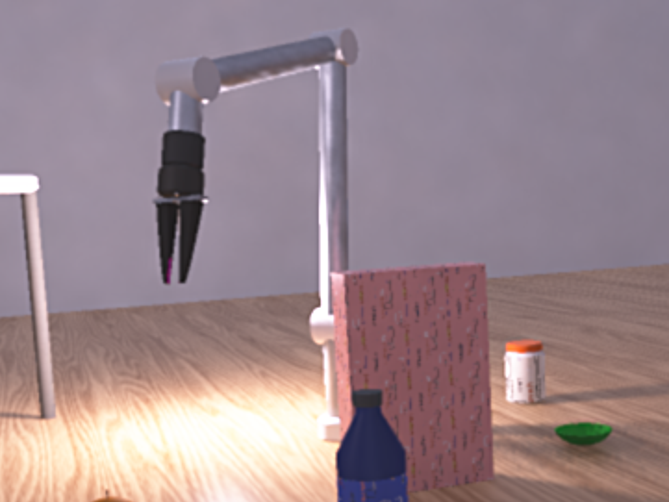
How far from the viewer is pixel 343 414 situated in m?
1.34

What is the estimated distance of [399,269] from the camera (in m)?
1.33

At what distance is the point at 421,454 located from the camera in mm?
1334

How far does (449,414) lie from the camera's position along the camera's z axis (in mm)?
1344

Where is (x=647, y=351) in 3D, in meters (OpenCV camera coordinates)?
(0.730, 0.232, 2.355)

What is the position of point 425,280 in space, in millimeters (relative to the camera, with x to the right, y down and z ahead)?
(117, 38, 1328)

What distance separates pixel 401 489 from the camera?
983mm

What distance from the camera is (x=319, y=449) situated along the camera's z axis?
1603 mm

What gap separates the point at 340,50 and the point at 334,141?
14.1cm

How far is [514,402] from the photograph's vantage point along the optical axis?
1844 mm

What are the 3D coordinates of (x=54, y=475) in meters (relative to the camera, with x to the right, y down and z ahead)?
(-0.416, 0.334, 1.549)

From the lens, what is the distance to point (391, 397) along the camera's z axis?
1320mm

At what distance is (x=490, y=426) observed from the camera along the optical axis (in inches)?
53.59
